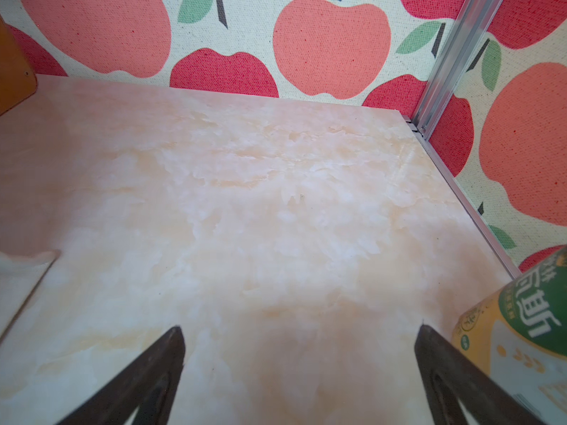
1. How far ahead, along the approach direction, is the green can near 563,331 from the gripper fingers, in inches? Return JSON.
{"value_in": 0.3}
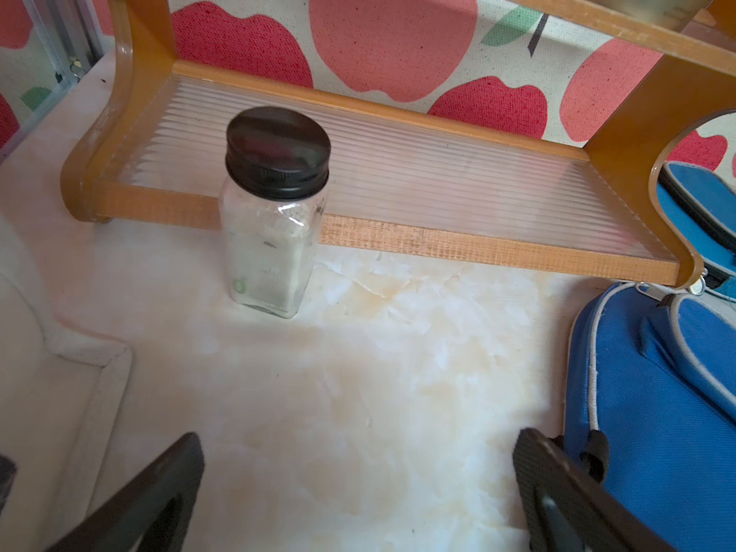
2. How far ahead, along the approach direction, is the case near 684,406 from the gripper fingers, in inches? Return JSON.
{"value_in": 2.5}
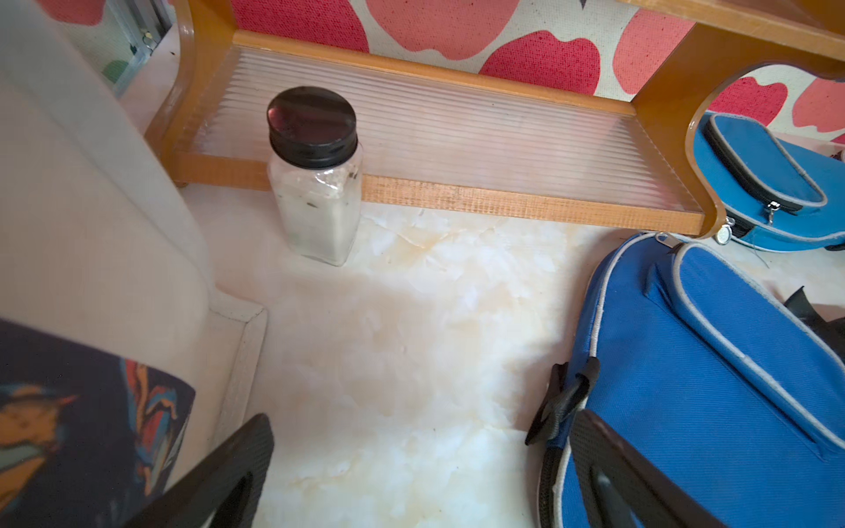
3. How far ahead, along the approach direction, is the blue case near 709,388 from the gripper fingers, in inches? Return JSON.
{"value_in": 2.7}
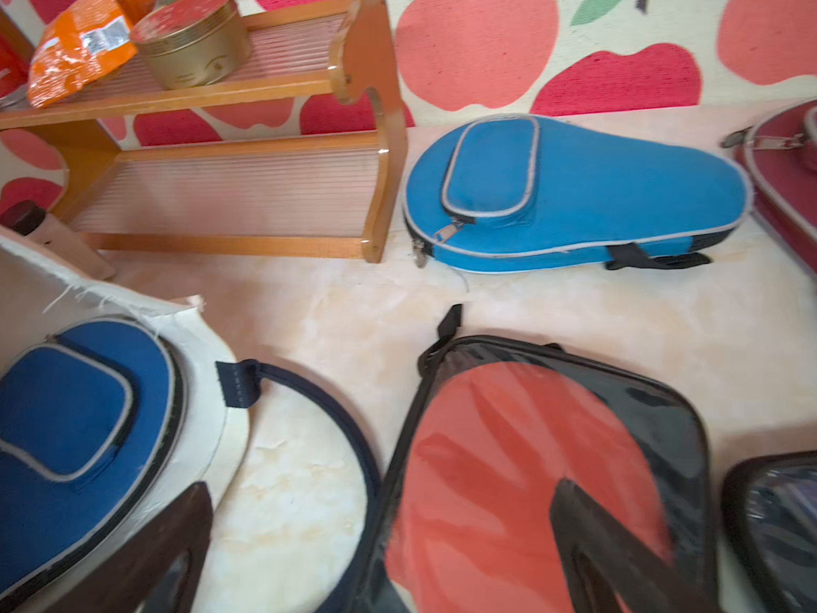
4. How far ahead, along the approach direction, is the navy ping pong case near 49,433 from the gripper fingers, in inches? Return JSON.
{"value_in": 6.1}
